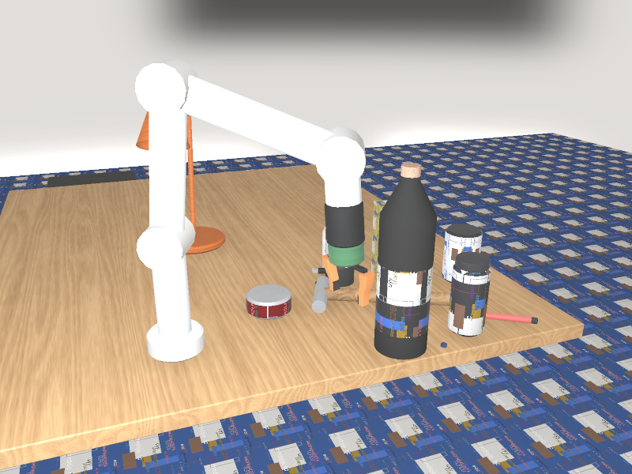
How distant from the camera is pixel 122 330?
104.5 centimetres

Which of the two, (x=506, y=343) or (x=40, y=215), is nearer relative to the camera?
(x=506, y=343)

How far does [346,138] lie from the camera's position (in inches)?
32.01

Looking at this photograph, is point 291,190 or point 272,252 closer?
point 272,252

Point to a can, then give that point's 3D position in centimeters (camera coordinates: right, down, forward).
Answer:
(268, 302), at (-8.5, 11.8, 107.3)

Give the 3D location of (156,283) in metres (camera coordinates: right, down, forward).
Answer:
(-0.248, 0.072, 0.924)

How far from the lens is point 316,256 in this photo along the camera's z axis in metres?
1.366

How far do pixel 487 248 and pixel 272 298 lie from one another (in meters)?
2.619

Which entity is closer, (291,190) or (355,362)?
(355,362)

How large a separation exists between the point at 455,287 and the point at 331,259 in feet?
0.806

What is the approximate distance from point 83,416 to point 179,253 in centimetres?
26.2

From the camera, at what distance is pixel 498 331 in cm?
104.8

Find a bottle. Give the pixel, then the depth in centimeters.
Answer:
[404,268], 90.5 centimeters

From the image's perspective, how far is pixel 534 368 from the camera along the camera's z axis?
2303mm

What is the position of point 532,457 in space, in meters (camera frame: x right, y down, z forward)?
(0.672, 0.684, 1.841)

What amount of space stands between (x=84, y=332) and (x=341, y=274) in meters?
0.495

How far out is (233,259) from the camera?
134.7cm

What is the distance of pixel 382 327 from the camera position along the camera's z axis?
959 mm

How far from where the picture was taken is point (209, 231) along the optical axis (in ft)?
4.820
